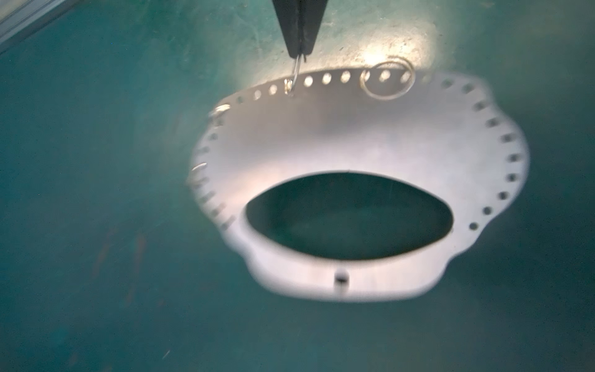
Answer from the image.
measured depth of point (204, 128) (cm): 18.1
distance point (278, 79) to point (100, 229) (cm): 21.8
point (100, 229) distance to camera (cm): 20.1
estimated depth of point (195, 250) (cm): 16.5
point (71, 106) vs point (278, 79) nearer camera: point (278, 79)
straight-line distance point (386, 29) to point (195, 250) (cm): 20.9
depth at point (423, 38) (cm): 13.6
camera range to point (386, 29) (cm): 14.5
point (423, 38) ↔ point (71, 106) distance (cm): 37.6
